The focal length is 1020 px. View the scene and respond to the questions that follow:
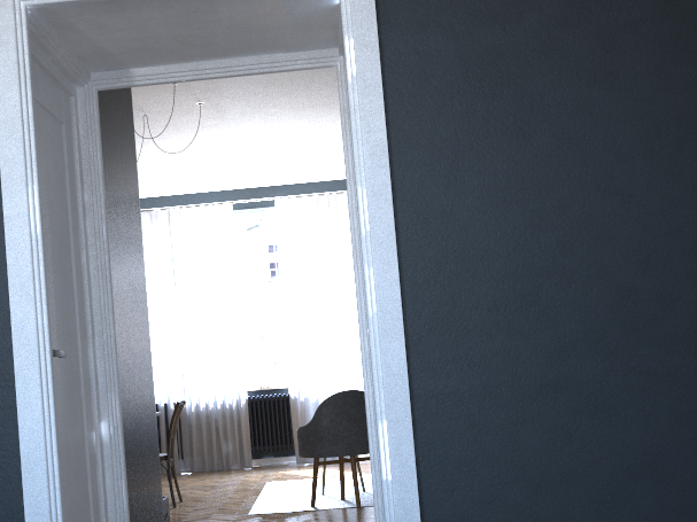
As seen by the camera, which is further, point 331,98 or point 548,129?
point 331,98

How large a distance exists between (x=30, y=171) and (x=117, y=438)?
4.26 feet

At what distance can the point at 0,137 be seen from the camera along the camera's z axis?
3.06 m

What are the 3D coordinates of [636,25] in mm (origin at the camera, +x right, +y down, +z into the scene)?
(849, -694, 3149)

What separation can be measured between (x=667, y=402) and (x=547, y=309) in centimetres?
44

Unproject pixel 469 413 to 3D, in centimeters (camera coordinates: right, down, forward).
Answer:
(35, 45, 302)

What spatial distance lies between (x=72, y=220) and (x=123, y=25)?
0.76 m

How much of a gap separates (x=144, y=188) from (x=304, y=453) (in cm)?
447

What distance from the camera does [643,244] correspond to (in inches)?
121

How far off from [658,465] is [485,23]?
1.40 metres

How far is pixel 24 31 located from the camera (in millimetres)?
3122

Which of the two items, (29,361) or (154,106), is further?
(154,106)

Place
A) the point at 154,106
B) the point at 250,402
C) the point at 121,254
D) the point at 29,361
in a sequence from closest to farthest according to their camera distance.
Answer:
the point at 29,361 → the point at 121,254 → the point at 154,106 → the point at 250,402

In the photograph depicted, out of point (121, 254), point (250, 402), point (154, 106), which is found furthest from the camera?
point (250, 402)

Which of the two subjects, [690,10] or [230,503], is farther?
[230,503]

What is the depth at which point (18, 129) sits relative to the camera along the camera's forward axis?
10.0 feet

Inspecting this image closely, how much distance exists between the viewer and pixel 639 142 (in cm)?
311

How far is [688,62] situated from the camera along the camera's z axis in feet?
10.3

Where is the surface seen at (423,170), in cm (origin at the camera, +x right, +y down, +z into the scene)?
(22, -27, 310)

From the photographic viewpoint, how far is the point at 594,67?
3.13 metres

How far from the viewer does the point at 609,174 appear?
122 inches

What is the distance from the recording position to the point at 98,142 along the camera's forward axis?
160 inches

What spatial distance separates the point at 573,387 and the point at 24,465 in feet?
5.40
